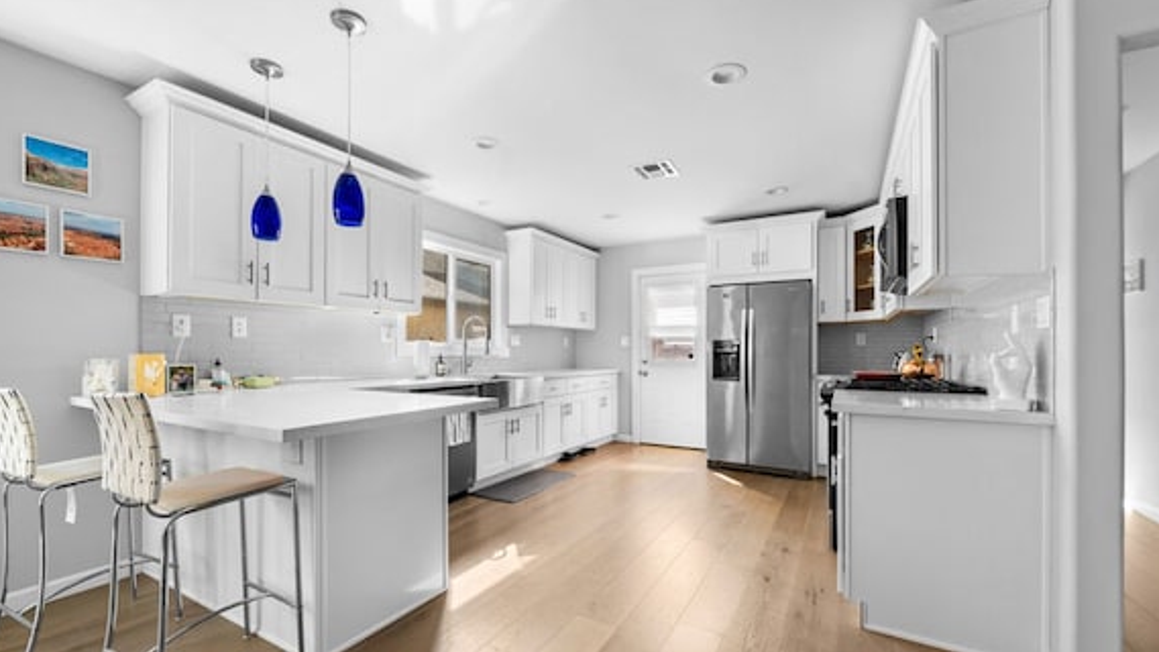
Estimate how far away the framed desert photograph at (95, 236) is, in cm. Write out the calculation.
Edge pixels: (59, 235), (123, 235)
Real size ~ 29.7 cm
Size in pixels = 123 - 59 = 64 px
Focal length ~ 530 px
Distance from the camera = focal length * real size / size in pixels = 530 * 29.7 / 64 = 246.0 cm
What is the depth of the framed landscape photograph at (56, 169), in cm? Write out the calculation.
Edge pixels: (21, 158), (91, 172)
Real size ~ 31.5 cm
Size in pixels = sqrt((91 - 21)**2 + (172 - 158)**2) = 71 px
Distance from the camera = focal length * real size / size in pixels = 530 * 31.5 / 71 = 235.1 cm
